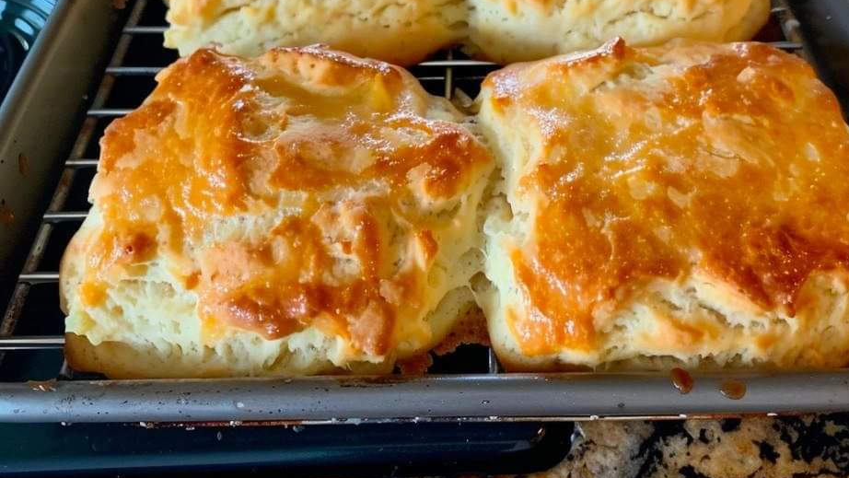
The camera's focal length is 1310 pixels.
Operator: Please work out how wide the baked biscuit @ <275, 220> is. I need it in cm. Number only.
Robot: 9.0
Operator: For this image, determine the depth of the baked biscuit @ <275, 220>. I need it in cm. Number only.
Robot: 26.4
